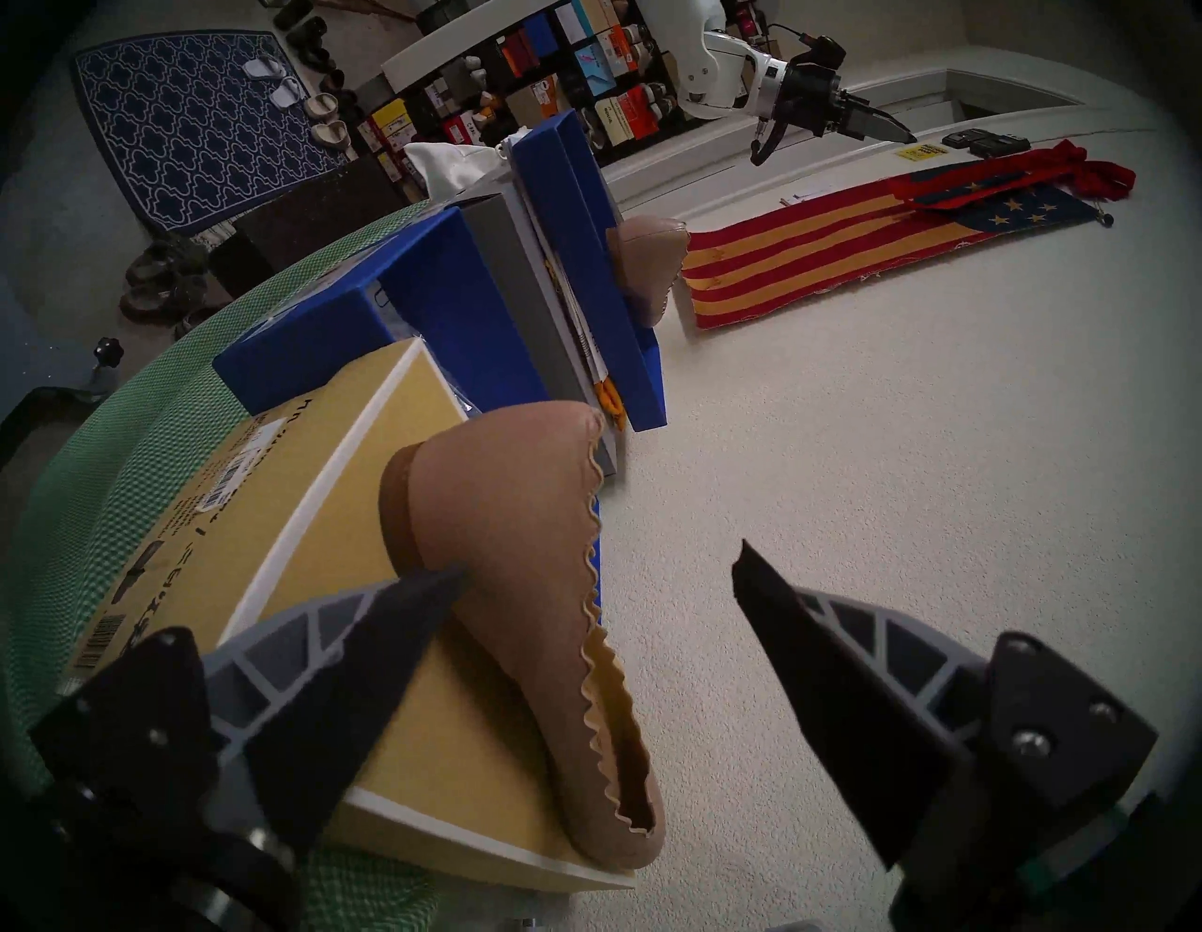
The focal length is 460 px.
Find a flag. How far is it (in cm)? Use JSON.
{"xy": [744, 270], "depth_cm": 78.4}
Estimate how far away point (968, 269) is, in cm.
56.7
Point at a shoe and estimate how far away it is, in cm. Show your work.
Pixel: (649, 247)
Opposite edges: (616, 278), (683, 261)
Size in the image = √((683 − 616)² + (278 − 261)²) = 69 px
Actual size ≈ 5.9 cm
Distance = focal length × actual size / size in the image = 460 × 5.9 / 69 = 39.3 cm
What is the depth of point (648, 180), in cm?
159.5
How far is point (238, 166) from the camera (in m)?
1.183
